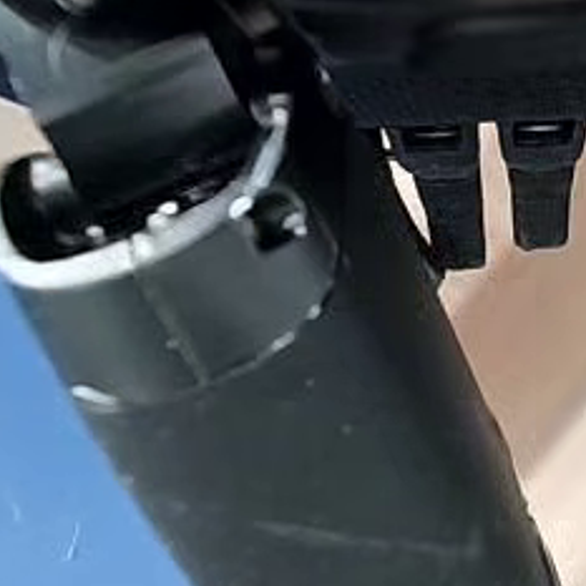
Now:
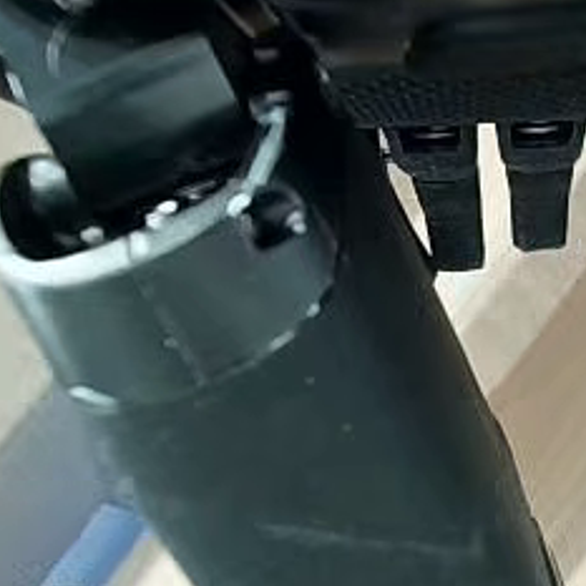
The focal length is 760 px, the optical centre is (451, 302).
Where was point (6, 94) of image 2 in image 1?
on the gripper
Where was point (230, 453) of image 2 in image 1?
on the gripper
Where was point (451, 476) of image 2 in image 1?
on the gripper
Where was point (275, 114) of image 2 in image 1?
on the gripper
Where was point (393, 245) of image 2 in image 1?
on the gripper
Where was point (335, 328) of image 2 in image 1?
on the gripper
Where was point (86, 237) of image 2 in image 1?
on the gripper
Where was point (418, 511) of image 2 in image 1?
on the gripper
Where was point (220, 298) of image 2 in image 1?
on the gripper
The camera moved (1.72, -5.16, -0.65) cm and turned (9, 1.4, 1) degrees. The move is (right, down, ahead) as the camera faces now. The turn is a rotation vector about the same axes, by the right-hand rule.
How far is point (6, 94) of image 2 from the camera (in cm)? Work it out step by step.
In image 1: it moves with the camera, so can't triangulate
Depth by eye ≈ 5.8 cm
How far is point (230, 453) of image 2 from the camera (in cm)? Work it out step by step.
In image 1: it moves with the camera, so can't triangulate
Depth by eye ≈ 6.2 cm
